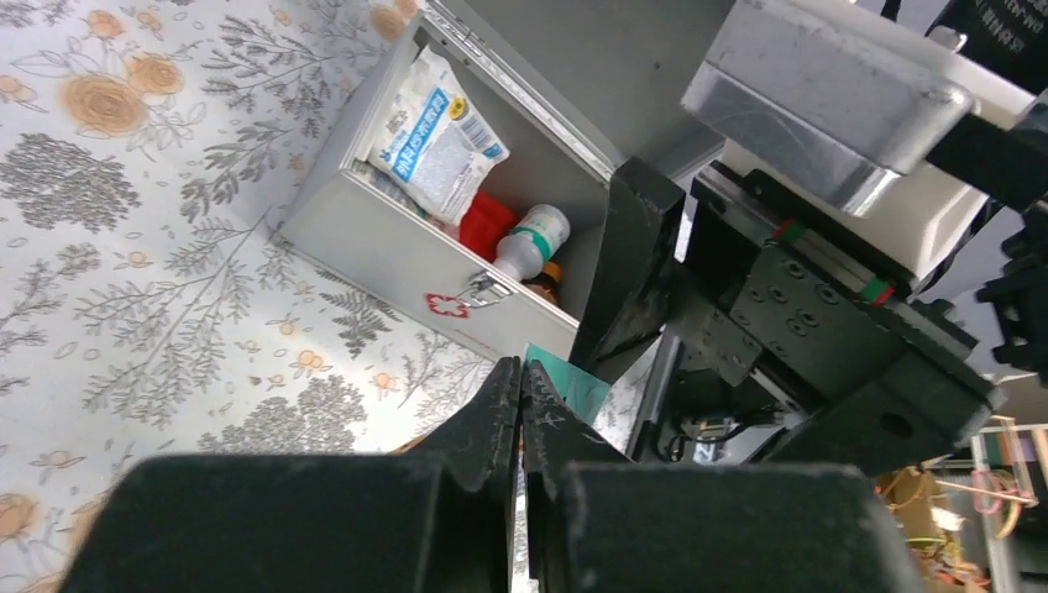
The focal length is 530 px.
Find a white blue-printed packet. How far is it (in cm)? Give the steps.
Pixel: (438, 148)
Endpoints: (404, 188), (467, 99)
Span in pixels = sqrt((467 - 404)**2 + (188 - 99)**2) = 109 px
Actual span ~ 8.7 cm
Depth = focal length * actual span / span in pixels = 530 * 8.7 / 109 = 42.3 cm
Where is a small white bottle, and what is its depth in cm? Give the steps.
Pixel: (536, 237)
Endpoints: (515, 227), (548, 258)
Span in pixels = sqrt((548 - 515)**2 + (258 - 227)**2) = 45 px
Actual span ~ 4.2 cm
Depth = focal length * actual span / span in pixels = 530 * 4.2 / 45 = 49.5 cm
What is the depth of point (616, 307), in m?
0.175
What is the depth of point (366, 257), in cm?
36.7
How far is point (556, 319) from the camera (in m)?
0.388
